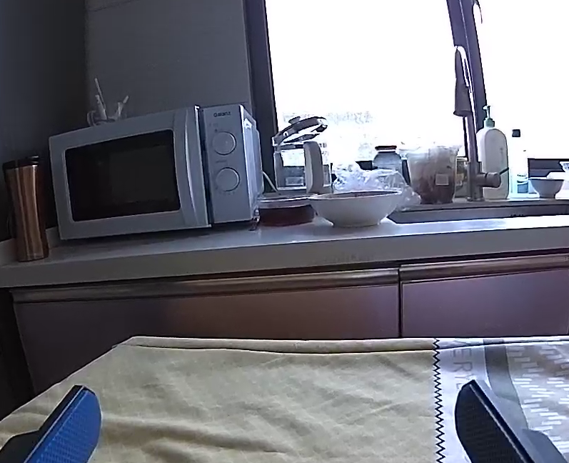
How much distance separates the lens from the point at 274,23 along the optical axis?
4.266 ft

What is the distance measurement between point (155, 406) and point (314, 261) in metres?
0.380

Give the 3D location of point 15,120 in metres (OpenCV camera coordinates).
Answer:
(-0.599, -0.262, 0.830)

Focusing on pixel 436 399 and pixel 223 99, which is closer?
pixel 436 399

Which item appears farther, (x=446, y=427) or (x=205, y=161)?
(x=205, y=161)

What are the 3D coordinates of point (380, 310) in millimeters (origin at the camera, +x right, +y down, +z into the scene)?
(155, 126, 688)

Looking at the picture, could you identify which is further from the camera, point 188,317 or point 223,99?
point 223,99

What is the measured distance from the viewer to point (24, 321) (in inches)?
28.64

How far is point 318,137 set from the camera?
1.150 m

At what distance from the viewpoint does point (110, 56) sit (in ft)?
3.933

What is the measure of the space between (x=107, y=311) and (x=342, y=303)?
40.3 cm

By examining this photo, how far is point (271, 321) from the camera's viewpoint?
0.698 metres

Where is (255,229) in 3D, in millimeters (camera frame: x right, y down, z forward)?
(-57, -4, 862)

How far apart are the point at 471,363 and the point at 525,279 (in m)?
0.369

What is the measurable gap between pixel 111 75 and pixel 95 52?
0.103 m

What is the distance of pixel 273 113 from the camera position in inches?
51.86

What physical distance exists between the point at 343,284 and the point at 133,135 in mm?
521

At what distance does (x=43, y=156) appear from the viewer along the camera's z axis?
933 millimetres

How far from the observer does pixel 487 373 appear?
0.366 meters

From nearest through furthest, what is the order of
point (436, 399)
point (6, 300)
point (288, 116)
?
1. point (436, 399)
2. point (6, 300)
3. point (288, 116)

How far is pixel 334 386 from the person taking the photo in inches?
14.92

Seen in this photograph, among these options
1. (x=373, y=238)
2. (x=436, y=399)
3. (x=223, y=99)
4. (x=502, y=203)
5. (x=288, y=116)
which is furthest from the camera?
(x=288, y=116)

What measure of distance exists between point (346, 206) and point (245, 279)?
0.781ft
